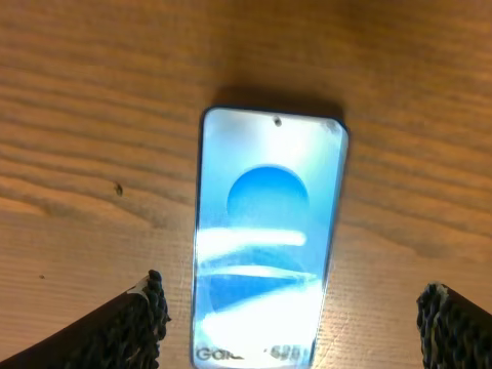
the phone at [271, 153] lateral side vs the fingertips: Left.
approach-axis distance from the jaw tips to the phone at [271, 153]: 9.2 cm.
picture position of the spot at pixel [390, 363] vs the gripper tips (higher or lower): Lower.
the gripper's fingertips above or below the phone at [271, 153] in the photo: Below.
